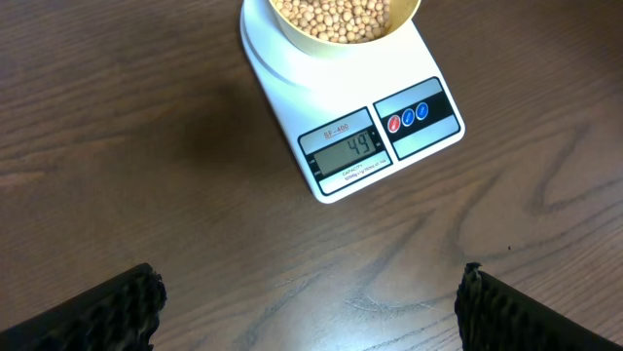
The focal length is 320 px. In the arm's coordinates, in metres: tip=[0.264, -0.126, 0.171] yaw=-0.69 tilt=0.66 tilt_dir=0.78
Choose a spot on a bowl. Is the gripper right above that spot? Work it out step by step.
Bowl: at (323, 49)
Going straight down, the gripper lands at: (295, 257)
Offset right in the image ≈ 0.015 m
Offset up in the image ≈ 0.148 m
Image right, in the arm's axes = (cos(yaw), sin(yaw)) = (cos(-0.69), sin(-0.69)) = (0.771, -0.637)
Image up, in the arm's axes = (-sin(yaw), cos(yaw)) = (0.637, 0.771)
Move = offset right × image right + offset up × image up = 0.015 × (0.771, -0.637) + 0.148 × (0.637, 0.771) = (0.106, 0.105) m
Target = tip + move = (0.264, -0.126) + (0.106, 0.105) = (0.370, -0.021) m
Length of the move = √(0.106² + 0.105²) = 0.149 m
Lined up (within 0.02 m)? 0.149 ≥ 0.02, so no
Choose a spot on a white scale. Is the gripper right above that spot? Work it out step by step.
White scale: at (366, 111)
Going straight down, the gripper lands at: (295, 257)
Offset right in the image ≈ 0.058 m
Offset up in the image ≈ 0.124 m
Image right, in the arm's axes = (cos(yaw), sin(yaw)) = (cos(-0.69), sin(-0.69)) = (0.771, -0.637)
Image up, in the arm's axes = (-sin(yaw), cos(yaw)) = (0.637, 0.771)
Move = offset right × image right + offset up × image up = 0.058 × (0.771, -0.637) + 0.124 × (0.637, 0.771) = (0.124, 0.059) m
Target = tip + move = (0.264, -0.126) + (0.124, 0.059) = (0.388, -0.067) m
Length of the move = √(0.124² + 0.059²) = 0.137 m
Lined up (within 0.02 m)? 0.137 ≥ 0.02, so no
